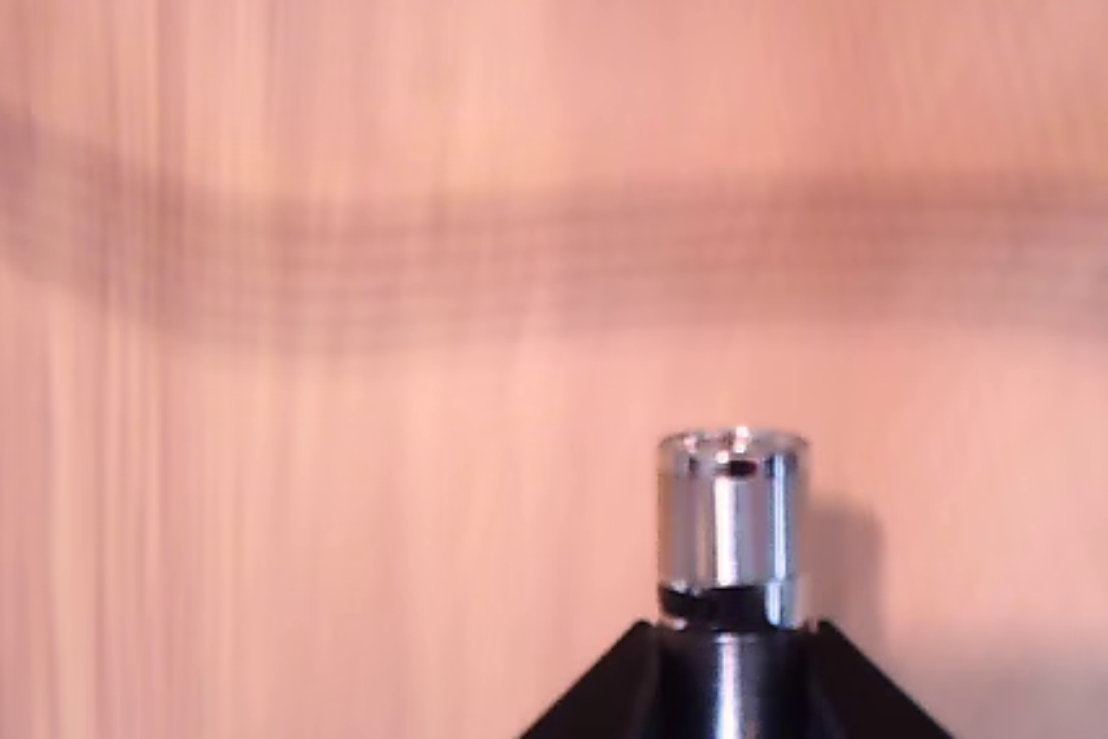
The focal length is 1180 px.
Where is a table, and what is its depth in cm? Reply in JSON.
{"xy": [256, 97], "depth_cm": 17.3}
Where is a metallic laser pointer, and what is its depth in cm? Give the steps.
Position in the image: (729, 526)
Opposite edges: (665, 730), (803, 729)
Size in pixels = √((803 - 665)² + (730 - 729)²) = 138 px
Real size ≈ 1.3 cm
Depth = focal length · real size / size in pixels = 1180 · 1.3 / 138 = 11.1 cm
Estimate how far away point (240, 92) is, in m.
0.173
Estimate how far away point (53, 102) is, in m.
0.173
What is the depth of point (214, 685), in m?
0.174
